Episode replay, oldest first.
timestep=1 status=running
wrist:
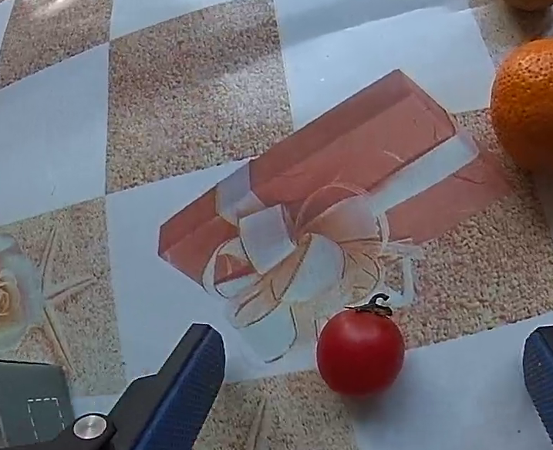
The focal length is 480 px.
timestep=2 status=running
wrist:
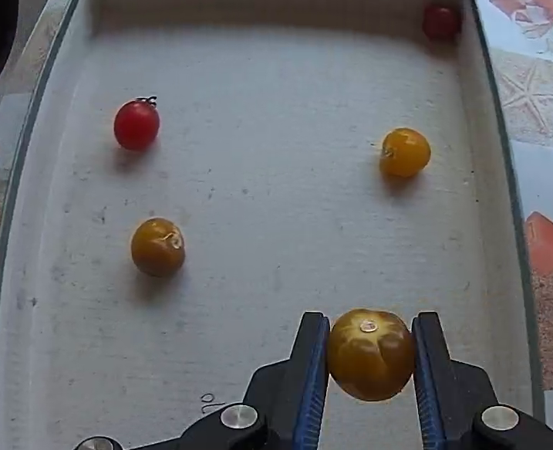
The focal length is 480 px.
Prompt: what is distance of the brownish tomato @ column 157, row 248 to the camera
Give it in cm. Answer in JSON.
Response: {"answer_cm": 18.0}

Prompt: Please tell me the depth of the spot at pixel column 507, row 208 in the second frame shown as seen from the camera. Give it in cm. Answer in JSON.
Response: {"answer_cm": 18.1}

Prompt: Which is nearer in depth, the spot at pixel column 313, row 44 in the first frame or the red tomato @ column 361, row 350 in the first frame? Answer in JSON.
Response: {"answer": "red tomato @ column 361, row 350 in the first frame"}

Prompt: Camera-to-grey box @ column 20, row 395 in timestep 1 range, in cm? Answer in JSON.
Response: {"answer_cm": 11.7}

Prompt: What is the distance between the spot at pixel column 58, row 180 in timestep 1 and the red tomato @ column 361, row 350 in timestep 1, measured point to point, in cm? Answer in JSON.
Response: {"answer_cm": 12.0}

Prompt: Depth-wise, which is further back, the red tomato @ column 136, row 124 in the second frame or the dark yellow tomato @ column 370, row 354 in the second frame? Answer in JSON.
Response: {"answer": "red tomato"}

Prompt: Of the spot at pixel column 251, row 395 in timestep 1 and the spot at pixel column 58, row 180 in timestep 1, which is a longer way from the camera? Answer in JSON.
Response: {"answer": "spot at pixel column 58, row 180 in timestep 1"}

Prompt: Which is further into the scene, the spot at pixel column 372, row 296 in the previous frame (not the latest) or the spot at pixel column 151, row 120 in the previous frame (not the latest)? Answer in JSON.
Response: {"answer": "spot at pixel column 151, row 120 in the previous frame (not the latest)"}

